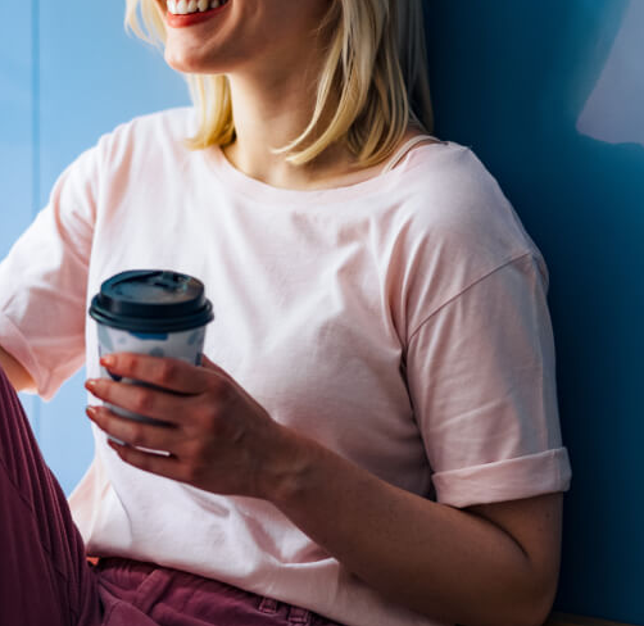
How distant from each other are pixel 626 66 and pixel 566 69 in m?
0.06

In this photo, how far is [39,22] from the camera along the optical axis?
5.13ft

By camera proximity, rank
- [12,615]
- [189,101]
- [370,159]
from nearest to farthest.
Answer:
[12,615], [370,159], [189,101]

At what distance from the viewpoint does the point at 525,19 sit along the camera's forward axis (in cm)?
128

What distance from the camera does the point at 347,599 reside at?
1.16 m

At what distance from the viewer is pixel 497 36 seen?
1300mm

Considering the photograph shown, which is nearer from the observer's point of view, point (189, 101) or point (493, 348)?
point (493, 348)

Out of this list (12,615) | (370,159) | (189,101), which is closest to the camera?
(12,615)

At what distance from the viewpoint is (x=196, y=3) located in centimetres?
120

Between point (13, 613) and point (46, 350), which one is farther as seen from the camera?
point (46, 350)

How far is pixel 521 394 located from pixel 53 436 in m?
0.76

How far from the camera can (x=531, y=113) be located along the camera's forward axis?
129cm

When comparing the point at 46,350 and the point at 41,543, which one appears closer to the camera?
the point at 41,543

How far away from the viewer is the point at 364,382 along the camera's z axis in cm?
117

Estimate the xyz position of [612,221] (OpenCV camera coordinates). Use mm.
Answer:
(309, -99, 1270)

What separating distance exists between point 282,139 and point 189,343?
0.40 metres

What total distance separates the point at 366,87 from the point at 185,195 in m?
0.24

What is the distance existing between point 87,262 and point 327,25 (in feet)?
1.32

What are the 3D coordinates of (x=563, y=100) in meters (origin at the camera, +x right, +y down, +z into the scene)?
(0.26, -0.23, 1.27)

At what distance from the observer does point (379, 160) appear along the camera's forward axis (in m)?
1.22

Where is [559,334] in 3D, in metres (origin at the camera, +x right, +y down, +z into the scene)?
(0.26, 0.02, 1.31)

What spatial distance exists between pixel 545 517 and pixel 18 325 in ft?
2.07

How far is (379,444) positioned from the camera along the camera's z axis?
3.91ft
